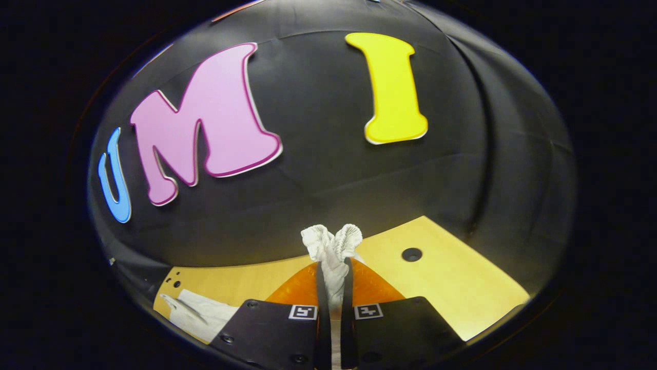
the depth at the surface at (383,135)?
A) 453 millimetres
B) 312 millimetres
B)
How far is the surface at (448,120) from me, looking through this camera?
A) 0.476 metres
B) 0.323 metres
B)
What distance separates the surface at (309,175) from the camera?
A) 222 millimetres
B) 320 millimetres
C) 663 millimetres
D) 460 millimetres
B)
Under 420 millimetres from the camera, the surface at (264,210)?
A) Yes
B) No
A)
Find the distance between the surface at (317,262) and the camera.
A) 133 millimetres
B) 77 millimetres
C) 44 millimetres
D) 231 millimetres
A)
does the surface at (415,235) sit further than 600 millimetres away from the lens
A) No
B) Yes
A)
